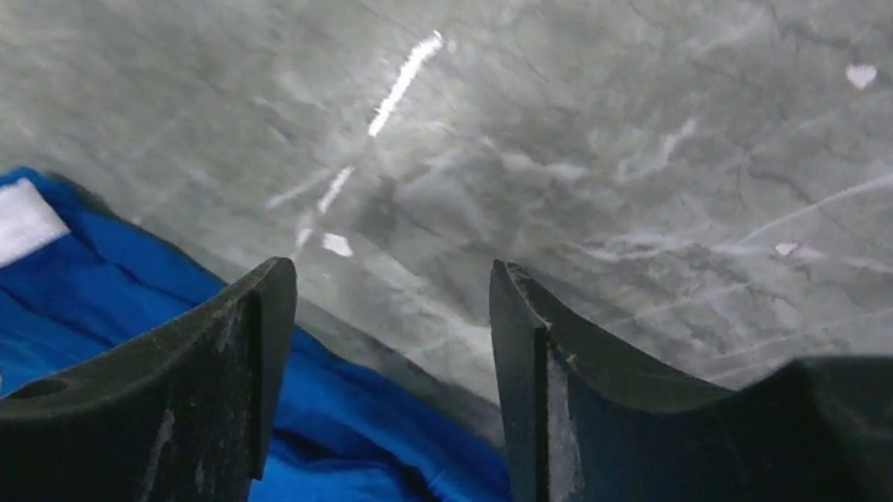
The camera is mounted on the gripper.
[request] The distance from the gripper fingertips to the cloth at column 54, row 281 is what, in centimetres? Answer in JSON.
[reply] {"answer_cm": 10.8}
